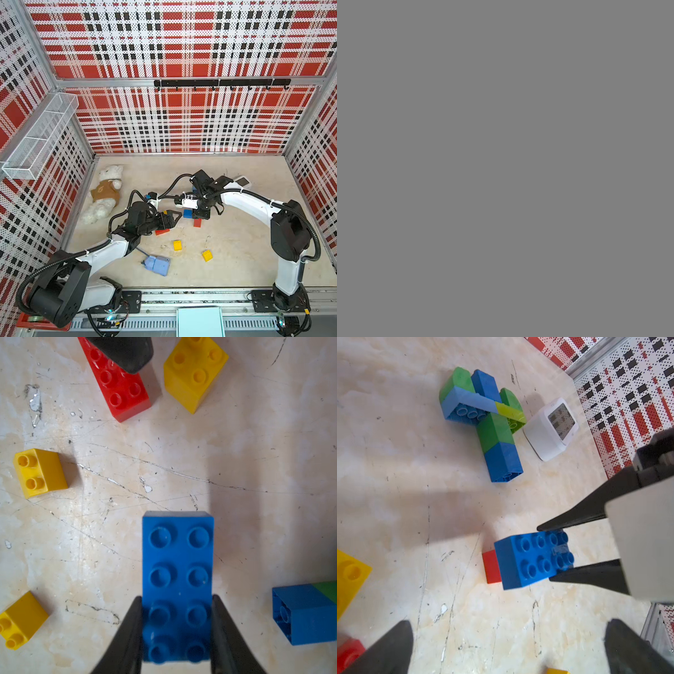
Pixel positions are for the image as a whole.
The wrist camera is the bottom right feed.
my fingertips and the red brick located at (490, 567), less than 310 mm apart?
yes
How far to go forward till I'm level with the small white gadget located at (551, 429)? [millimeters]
311 mm
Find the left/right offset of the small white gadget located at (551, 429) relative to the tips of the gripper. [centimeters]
right 7.2 cm
